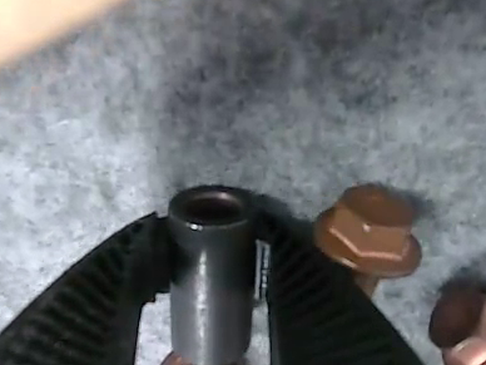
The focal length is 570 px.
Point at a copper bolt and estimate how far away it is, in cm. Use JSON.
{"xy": [363, 232], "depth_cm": 9.8}
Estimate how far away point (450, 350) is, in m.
0.106
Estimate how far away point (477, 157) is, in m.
0.101
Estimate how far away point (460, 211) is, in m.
0.106
